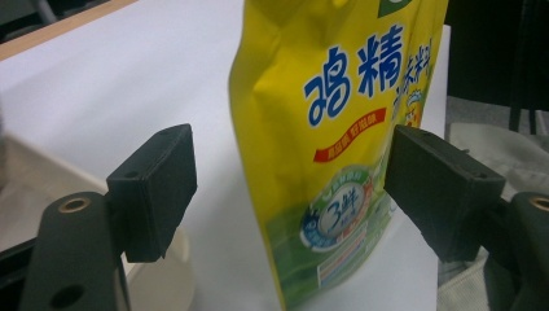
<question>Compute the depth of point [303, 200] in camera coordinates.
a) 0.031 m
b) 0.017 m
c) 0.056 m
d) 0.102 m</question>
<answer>d</answer>
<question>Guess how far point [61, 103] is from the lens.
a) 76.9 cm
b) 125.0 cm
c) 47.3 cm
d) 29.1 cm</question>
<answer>d</answer>
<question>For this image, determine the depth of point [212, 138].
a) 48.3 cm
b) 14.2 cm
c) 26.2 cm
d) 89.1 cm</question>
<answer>c</answer>
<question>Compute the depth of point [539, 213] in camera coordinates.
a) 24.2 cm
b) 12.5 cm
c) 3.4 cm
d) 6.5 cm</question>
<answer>d</answer>
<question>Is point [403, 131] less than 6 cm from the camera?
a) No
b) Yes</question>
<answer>a</answer>
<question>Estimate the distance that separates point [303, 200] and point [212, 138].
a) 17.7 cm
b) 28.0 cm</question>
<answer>a</answer>
